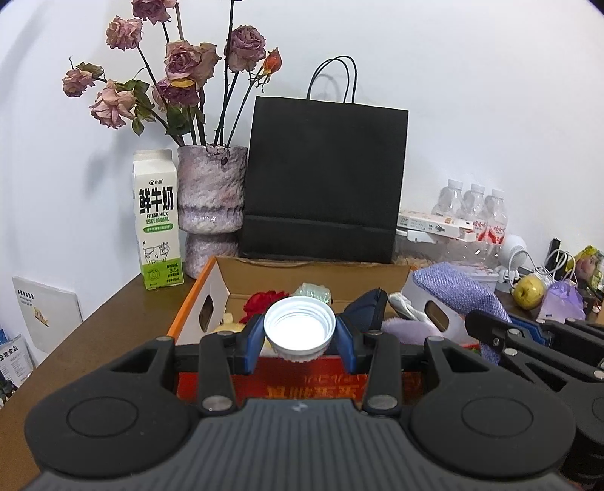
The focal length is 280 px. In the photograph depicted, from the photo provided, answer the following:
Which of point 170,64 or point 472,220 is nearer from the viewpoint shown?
point 170,64

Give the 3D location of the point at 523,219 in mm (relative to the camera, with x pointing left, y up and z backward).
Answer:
(-562, 81, -542)

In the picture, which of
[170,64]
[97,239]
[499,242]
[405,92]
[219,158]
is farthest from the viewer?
[97,239]

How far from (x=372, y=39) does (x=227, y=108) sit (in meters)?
0.33

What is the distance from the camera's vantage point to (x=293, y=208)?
1.462 feet

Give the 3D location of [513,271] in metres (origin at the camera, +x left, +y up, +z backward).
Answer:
(-0.500, -0.046, -0.523)

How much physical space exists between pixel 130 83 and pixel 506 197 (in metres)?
0.80

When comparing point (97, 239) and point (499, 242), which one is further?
point (97, 239)

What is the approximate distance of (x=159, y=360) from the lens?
7.8cm

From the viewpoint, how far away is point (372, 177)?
42.0cm

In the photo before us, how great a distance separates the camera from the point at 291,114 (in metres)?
0.41

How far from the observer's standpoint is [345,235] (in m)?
0.45

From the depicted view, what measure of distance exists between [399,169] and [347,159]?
0.274ft

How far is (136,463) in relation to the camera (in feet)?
0.11

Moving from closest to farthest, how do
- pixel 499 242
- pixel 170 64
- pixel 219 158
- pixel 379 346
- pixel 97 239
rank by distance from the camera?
pixel 379 346, pixel 170 64, pixel 219 158, pixel 499 242, pixel 97 239

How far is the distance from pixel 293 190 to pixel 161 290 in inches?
10.93

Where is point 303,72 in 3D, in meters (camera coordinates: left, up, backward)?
(-0.005, 0.349, -0.468)

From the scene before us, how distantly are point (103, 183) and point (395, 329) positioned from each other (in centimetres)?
67.6

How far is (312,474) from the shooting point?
0.127 feet

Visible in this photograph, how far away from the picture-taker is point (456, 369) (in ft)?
0.26

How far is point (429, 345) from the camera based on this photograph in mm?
91

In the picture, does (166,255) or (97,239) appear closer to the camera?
(166,255)

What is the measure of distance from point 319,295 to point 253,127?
0.906 feet
